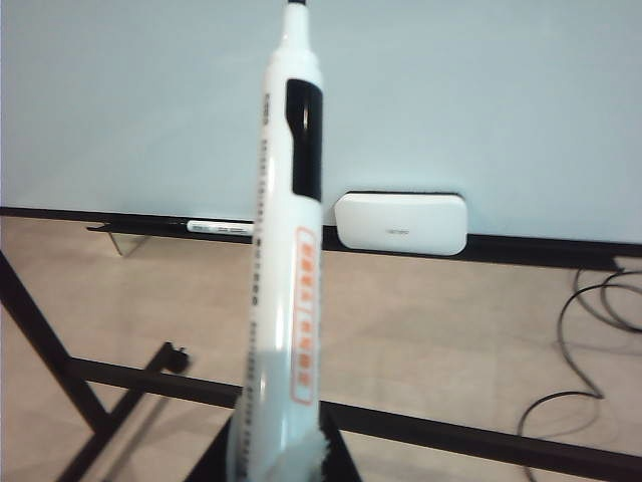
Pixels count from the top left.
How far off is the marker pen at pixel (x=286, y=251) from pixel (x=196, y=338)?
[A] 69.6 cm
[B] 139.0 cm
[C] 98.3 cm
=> B
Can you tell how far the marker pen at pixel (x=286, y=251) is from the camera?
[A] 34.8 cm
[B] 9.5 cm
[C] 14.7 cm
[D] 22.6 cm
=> B
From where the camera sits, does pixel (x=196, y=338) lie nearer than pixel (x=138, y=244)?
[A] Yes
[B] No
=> A
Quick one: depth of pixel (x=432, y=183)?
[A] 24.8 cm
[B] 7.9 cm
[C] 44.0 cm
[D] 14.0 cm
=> C
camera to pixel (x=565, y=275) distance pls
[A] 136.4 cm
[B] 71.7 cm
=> A
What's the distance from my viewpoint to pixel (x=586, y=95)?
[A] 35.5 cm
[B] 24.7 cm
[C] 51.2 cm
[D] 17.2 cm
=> A
